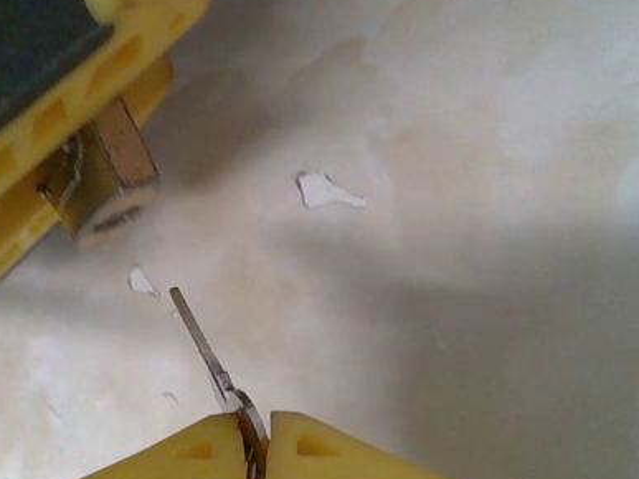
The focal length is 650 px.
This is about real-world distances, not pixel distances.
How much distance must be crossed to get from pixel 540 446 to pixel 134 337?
90 millimetres

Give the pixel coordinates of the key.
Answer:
(198, 339)

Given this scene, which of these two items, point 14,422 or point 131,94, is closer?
point 131,94

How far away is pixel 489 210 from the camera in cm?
10.8

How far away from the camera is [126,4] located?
74 mm

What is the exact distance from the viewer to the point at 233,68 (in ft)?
0.477

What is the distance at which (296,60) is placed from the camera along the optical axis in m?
0.135

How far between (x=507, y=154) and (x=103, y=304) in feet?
0.331

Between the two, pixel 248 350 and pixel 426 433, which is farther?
pixel 248 350

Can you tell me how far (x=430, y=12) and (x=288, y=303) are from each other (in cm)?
6.0

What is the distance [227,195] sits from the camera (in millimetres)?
140

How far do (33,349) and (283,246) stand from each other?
8.5 centimetres

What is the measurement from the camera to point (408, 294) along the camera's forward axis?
113mm

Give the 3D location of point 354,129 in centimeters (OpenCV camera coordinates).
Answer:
(0.6, -2.1, 12.4)

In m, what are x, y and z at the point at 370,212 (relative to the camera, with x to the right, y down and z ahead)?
(0.009, -0.005, 0.120)

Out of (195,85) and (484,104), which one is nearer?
(484,104)

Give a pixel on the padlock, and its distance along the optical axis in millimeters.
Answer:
(108, 180), 104 millimeters

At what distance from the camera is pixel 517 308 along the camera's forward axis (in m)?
0.103

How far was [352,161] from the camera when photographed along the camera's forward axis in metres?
0.123
